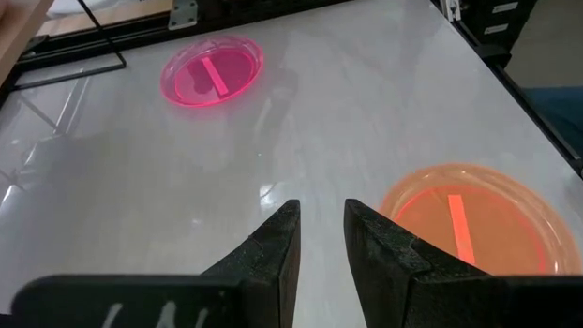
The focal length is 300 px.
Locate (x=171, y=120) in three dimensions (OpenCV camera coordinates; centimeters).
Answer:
(-16.2, -5.9, 41.3)

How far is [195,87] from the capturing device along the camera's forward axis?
44.5 cm

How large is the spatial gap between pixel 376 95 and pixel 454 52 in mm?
136

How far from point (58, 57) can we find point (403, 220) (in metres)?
0.609

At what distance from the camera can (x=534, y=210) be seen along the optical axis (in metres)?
0.270

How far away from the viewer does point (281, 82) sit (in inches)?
16.74

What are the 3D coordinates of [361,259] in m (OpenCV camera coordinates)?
(0.020, 0.027, 0.085)

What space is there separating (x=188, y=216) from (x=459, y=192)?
277 mm

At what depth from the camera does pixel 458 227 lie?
27.4 centimetres

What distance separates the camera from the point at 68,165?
1.285ft

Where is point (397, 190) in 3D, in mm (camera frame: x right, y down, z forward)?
(108, 27, 306)

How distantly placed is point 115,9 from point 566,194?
0.765 meters

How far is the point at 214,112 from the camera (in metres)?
0.409

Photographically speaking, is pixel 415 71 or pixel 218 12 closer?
pixel 415 71

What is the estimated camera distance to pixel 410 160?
32.4cm

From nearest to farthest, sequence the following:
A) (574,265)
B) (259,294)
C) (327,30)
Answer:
(259,294) → (574,265) → (327,30)

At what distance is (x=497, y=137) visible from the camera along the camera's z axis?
1.068ft

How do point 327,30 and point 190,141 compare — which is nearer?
point 190,141

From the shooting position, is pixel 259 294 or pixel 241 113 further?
pixel 241 113

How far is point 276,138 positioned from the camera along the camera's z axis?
1.210 feet

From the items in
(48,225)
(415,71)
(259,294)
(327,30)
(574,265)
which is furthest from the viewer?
(327,30)

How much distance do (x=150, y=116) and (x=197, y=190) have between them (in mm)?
155

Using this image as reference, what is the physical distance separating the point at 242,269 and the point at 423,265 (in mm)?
37
